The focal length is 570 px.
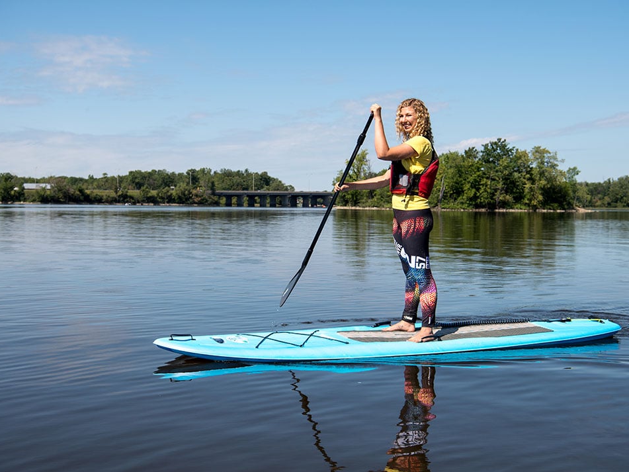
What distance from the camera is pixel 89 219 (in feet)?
171

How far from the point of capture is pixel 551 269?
56.5 ft

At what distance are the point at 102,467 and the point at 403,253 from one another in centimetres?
447

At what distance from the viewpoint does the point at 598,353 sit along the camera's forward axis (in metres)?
7.43

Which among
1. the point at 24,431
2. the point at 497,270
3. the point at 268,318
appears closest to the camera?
the point at 24,431

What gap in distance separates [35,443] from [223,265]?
1312 cm

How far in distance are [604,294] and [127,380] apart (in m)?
10.7

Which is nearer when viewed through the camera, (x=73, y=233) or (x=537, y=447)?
(x=537, y=447)

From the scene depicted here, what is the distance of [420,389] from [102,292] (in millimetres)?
8714

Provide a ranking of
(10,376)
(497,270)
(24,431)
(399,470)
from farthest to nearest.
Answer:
1. (497,270)
2. (10,376)
3. (24,431)
4. (399,470)

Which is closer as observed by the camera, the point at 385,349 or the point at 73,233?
the point at 385,349

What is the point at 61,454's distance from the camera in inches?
171

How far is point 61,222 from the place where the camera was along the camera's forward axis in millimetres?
45974

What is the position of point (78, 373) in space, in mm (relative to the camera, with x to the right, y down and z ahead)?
(-2702, 1575, 6548)

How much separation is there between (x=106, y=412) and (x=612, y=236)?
119 ft

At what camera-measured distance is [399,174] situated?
7.35 metres

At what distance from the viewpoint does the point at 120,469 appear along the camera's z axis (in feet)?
13.5

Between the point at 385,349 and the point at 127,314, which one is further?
the point at 127,314

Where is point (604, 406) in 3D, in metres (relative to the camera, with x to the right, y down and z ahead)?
(2.76, 1.62, 5.43)

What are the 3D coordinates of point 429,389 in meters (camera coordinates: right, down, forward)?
(1.20, 1.60, 5.95)

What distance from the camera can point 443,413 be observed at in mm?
5240

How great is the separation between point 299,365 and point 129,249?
57.7 ft

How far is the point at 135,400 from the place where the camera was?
18.4ft
